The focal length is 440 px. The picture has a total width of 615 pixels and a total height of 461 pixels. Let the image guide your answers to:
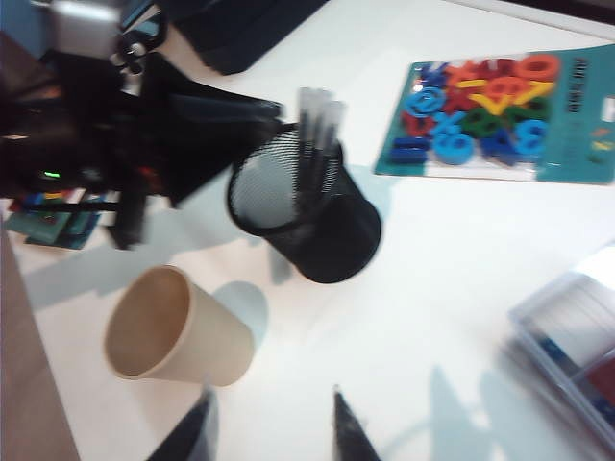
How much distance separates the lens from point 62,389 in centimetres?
42.2

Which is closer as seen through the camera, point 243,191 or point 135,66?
point 243,191

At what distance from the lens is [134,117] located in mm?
241

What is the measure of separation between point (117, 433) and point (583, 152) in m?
0.427

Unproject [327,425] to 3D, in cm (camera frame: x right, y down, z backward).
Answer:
(1.0, 13.5, -30.0)

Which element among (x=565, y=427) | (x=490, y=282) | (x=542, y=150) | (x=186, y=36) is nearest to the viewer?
(x=565, y=427)

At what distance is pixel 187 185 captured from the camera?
27.0cm

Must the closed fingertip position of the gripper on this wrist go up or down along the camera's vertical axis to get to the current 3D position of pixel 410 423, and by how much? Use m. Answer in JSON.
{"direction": "down", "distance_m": 0.086}

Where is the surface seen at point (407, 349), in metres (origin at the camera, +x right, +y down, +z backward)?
(0.065, 0.083, -0.301)

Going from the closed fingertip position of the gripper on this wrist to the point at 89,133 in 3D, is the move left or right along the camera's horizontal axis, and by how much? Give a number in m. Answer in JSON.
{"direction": "left", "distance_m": 0.113}

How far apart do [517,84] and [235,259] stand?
0.924 feet

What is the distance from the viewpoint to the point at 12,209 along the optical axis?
568mm

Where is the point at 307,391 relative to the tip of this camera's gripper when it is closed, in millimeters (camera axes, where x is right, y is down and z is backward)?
(5, 81, -222)

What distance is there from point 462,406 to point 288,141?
0.212 metres

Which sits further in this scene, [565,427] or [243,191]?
[243,191]

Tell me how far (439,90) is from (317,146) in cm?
16.1

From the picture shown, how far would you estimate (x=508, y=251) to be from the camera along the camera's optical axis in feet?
0.995

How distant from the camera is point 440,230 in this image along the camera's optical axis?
0.333 metres

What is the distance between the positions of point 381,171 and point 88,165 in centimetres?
23.0

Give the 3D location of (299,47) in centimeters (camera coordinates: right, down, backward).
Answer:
(-1.6, -21.7, -52.3)

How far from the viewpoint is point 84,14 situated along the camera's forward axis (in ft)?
0.615

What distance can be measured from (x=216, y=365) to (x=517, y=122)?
0.287 meters

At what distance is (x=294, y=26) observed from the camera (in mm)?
542

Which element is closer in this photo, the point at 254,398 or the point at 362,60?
the point at 254,398

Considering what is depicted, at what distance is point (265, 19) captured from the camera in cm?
51.6

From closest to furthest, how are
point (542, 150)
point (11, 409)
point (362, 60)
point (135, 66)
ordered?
point (542, 150) < point (362, 60) < point (135, 66) < point (11, 409)

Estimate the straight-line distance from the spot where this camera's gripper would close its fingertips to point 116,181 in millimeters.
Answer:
194
